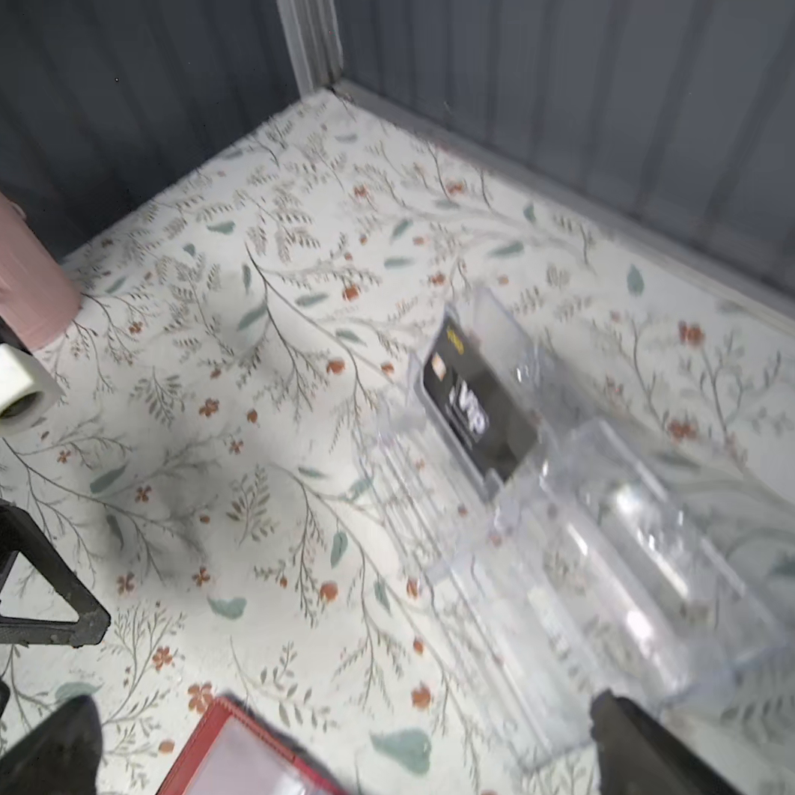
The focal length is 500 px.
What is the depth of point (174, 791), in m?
0.271
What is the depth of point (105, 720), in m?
0.301
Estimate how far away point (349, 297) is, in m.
0.432
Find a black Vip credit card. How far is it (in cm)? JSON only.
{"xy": [494, 432], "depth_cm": 25.6}
